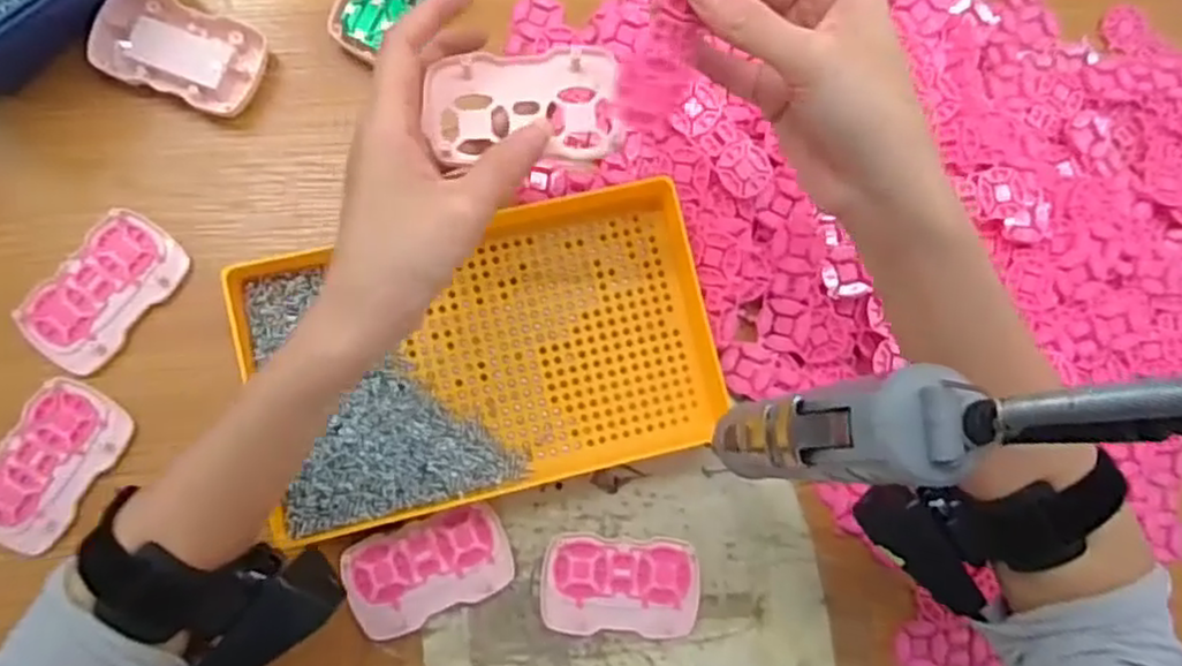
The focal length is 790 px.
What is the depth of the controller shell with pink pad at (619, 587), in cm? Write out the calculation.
Opposite edges: (540, 583), (700, 590)
Physical span ≈ 8.9 cm
Apparent span = sqrt((700 - 540)^2 + (590 - 583)^2) = 160 px
Depth = focal length * physical span / apparent span = 790 * 8.9 / 160 = 43.9 cm
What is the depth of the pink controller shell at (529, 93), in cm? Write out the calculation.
Opposite edges: (421, 114), (617, 101)
Physical span ≈ 8.7 cm
Apparent span = sqrt((617 - 421)^2 + (114 - 101)^2) = 196 px
Depth = focal length * physical span / apparent span = 790 * 8.7 / 196 = 35.1 cm
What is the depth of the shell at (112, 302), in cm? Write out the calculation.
Opposite edges: (163, 229), (42, 354)
Physical span ≈ 9.5 cm
Apparent span = sqrt((163 - 42)^2 + (354 - 229)^2) = 174 px
Depth = focal length * physical span / apparent span = 790 * 9.5 / 174 = 43.1 cm
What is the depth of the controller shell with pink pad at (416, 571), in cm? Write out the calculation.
Opposite edges: (347, 599), (509, 545)
Physical span ≈ 9.4 cm
Apparent span = sqrt((509 - 347)^2 + (599 - 545)^2) = 171 px
Depth = focal length * physical span / apparent span = 790 * 9.4 / 171 = 43.4 cm
